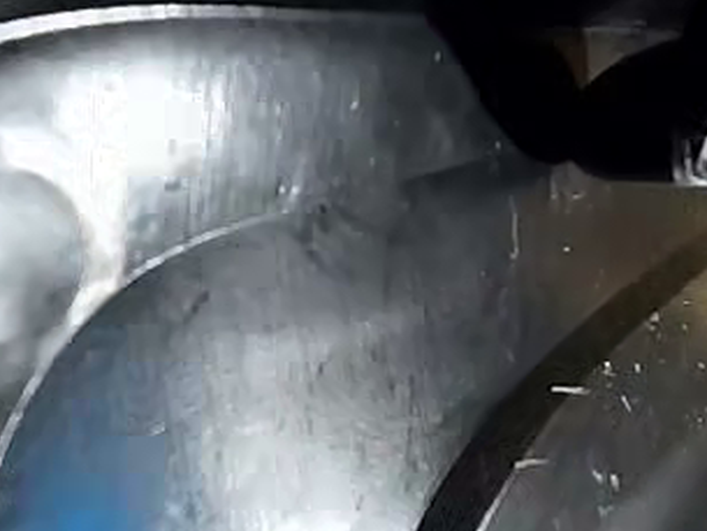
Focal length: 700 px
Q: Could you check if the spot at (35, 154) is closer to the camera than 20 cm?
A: yes
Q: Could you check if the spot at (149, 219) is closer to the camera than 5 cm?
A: no
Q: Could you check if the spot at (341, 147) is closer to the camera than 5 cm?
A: no
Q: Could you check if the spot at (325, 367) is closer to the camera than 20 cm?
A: yes
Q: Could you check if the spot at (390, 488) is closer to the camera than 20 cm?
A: yes
